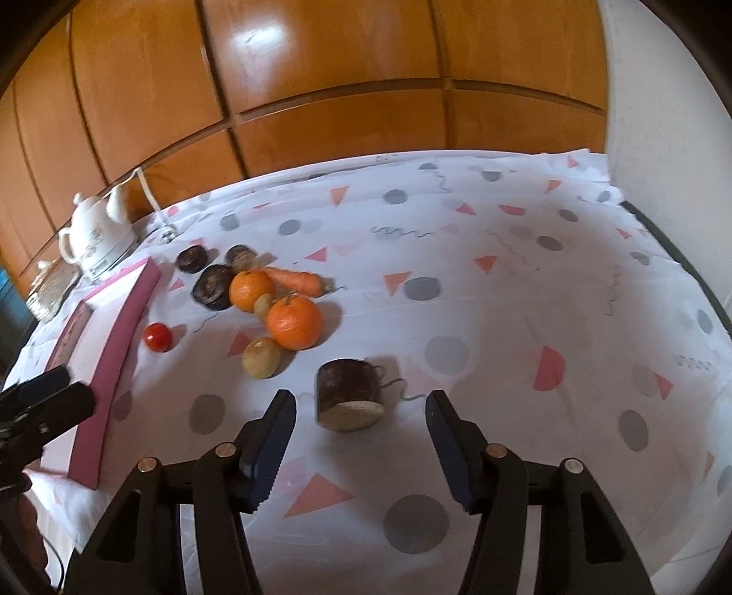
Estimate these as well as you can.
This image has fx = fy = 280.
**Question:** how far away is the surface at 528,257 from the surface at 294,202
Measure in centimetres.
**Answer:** 29.5 centimeters

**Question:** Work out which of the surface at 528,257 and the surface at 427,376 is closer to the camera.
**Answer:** the surface at 427,376

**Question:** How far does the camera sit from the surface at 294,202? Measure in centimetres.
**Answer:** 35.1 centimeters

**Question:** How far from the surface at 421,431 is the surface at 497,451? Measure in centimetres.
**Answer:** 7.6 centimeters

